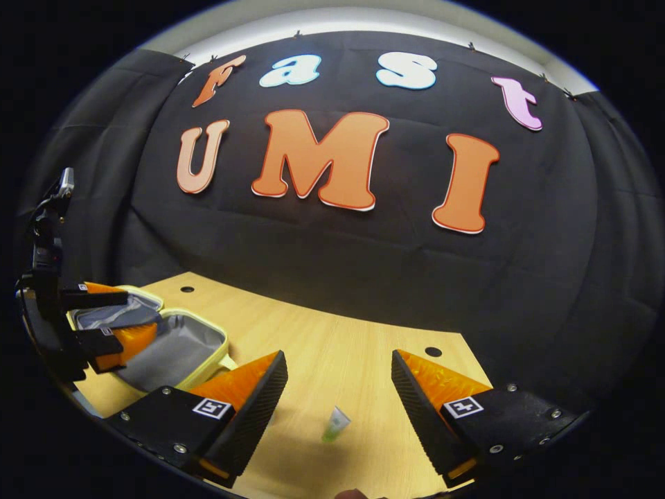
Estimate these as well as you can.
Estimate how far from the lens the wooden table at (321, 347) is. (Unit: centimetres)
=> 52.0 cm, roughly.
